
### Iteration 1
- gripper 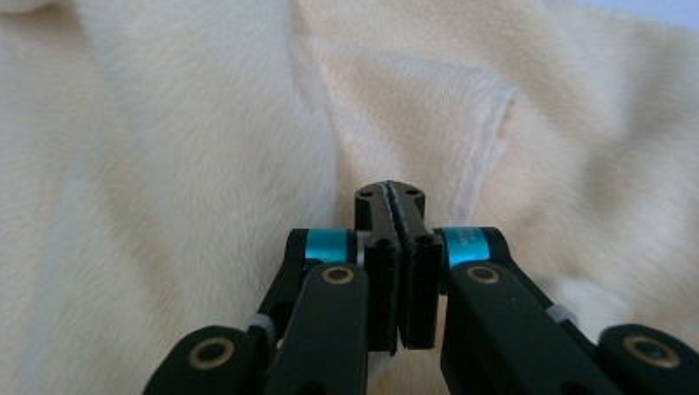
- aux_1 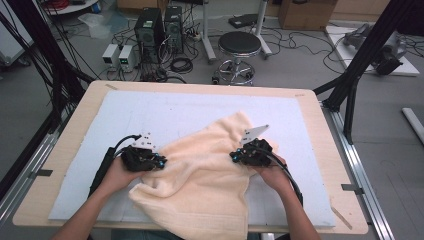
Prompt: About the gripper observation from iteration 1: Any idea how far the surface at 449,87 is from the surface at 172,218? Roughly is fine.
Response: 0.12 meters


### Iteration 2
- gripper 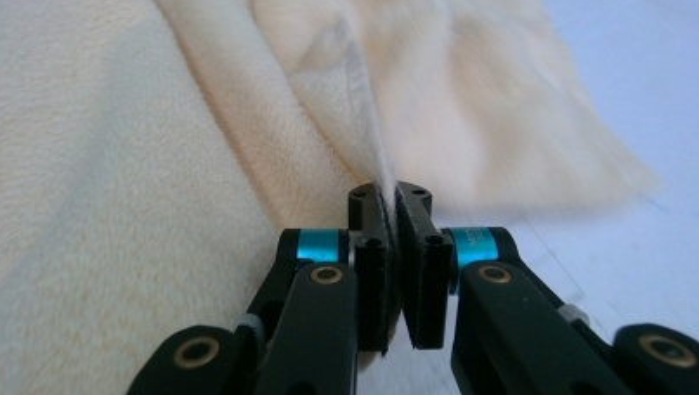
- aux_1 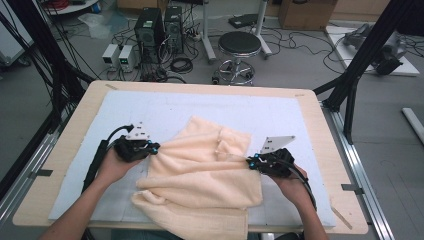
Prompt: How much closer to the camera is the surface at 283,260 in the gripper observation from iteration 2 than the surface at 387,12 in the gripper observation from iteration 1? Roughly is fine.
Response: 0.10 meters

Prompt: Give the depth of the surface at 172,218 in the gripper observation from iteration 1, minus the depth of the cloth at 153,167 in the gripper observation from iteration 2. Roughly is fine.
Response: -0.04 meters

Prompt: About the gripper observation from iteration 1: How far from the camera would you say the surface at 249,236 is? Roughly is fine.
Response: 0.12 meters

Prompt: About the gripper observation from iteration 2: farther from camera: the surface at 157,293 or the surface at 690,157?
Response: The surface at 690,157

